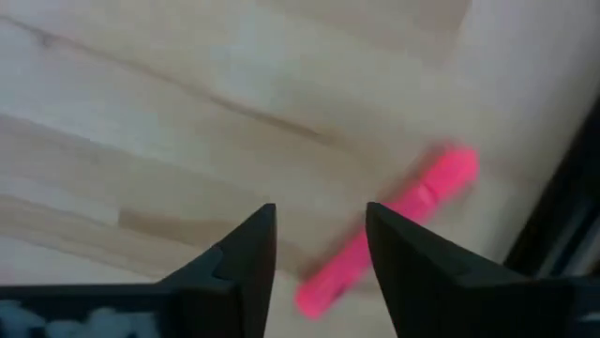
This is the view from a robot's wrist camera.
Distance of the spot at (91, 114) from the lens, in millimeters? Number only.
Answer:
152
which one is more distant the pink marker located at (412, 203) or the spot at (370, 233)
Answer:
pink marker located at (412, 203)
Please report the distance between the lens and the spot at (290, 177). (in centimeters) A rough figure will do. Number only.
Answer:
16
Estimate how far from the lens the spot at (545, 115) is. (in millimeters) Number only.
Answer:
152
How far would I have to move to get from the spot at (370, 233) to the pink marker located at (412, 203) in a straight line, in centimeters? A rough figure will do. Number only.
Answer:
6
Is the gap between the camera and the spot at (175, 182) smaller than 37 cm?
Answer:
Yes.
